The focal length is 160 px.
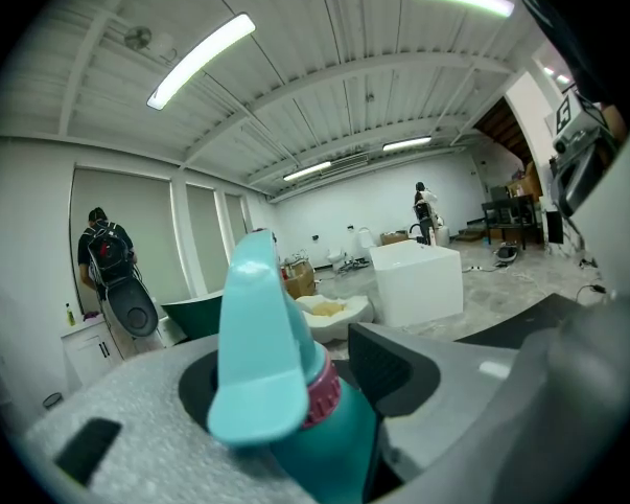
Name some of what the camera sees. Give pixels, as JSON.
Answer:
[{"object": "teal spray bottle", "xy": [330, 444]}]

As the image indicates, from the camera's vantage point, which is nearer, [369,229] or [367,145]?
[367,145]

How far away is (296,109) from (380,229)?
369.6 centimetres

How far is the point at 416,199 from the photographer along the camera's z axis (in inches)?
123.02

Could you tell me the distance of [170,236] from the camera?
1.939 meters

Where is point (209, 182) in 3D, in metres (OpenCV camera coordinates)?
(-2.166, -1.419, 2.722)

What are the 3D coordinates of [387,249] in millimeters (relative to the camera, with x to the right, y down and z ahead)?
(1054, -35, 2195)

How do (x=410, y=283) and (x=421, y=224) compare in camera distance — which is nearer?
(x=410, y=283)

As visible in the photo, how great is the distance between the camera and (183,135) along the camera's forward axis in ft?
5.178

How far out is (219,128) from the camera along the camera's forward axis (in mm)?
1688

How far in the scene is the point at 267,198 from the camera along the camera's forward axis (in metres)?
4.753

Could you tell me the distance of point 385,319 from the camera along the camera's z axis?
139.8 cm

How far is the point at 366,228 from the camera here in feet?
14.689

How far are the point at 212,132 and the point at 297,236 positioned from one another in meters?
3.634

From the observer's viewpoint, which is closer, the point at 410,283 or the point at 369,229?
the point at 410,283

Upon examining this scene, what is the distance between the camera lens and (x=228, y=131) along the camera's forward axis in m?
1.710

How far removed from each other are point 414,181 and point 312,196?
3079 mm

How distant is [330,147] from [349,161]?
87.2 cm
